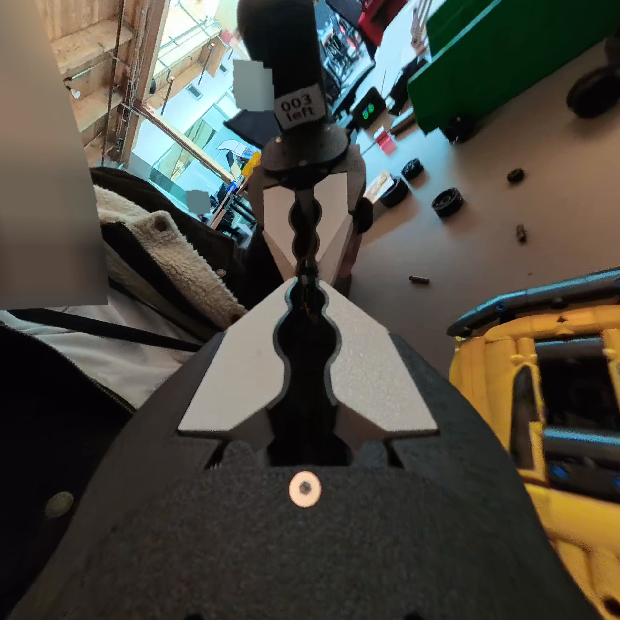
The distance between the lens and pixel (402, 295) is 30 cm.
Pixel (360, 63) appears at a camera distance of 404 cm.
In this image, pixel (550, 263) is behind pixel (441, 396) by roughly 13 cm.
Between pixel (118, 440) and pixel (234, 165), the lens is nearest to pixel (118, 440).
The camera sees pixel (357, 380) at a depth of 8 cm.
As the crow flies, pixel (550, 263) to pixel (118, 440) is 28 cm.
